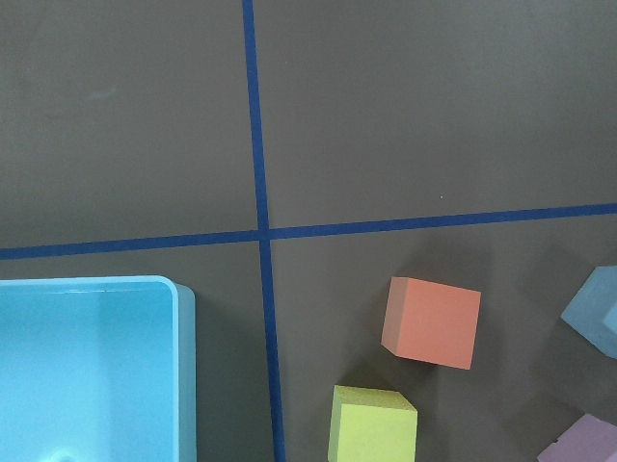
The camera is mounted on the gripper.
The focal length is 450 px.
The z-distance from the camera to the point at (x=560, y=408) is 0.413 m.
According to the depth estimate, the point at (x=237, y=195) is 0.415 m from the camera.
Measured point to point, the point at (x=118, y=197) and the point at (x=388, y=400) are 0.300 m apart.
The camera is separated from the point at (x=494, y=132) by 0.430 m.
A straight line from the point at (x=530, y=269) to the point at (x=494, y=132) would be 0.136 m long.
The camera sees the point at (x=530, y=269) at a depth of 0.422 m.
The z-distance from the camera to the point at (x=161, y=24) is 0.424 m.
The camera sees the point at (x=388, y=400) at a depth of 0.373 m.
